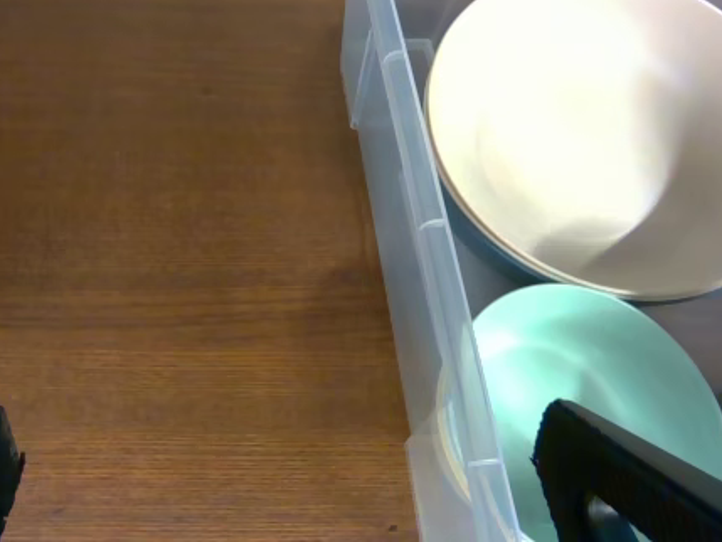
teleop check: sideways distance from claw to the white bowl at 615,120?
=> About 0.214 m to the right.
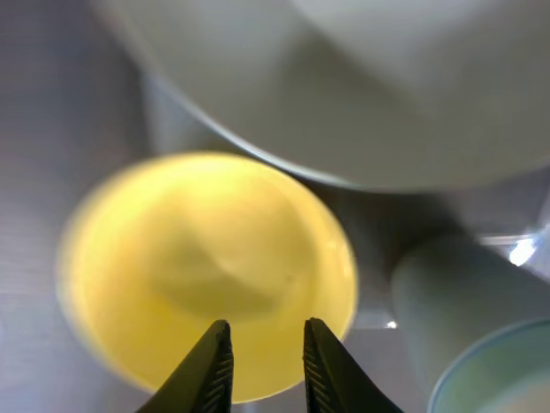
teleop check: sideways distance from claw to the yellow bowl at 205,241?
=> About 0.033 m to the left.
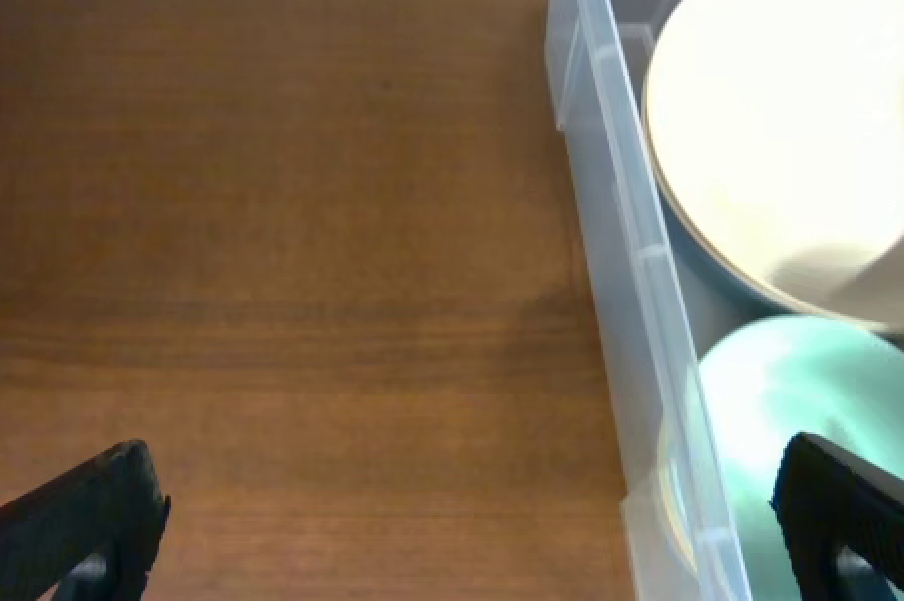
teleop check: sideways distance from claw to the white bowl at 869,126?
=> About 0.215 m to the right.
